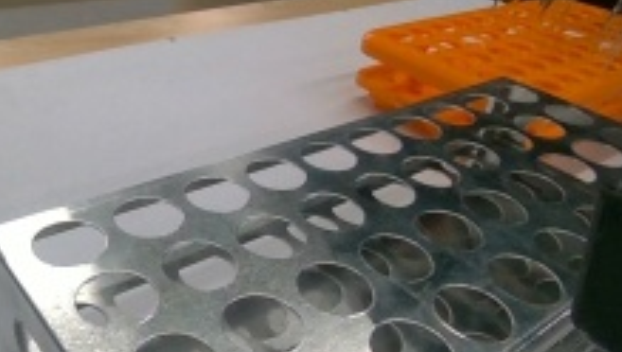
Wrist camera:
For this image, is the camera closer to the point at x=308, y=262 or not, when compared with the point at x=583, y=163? yes
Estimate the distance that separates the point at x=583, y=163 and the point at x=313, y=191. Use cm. 10.6 cm
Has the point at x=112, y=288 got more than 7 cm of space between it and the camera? yes
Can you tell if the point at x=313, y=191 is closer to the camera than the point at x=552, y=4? yes
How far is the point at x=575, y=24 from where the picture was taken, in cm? 49.8 cm
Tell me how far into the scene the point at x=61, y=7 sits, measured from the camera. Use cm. 160.7 cm
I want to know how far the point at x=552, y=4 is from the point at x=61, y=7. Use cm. 146.0 cm
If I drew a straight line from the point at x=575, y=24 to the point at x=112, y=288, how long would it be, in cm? 45.3 cm
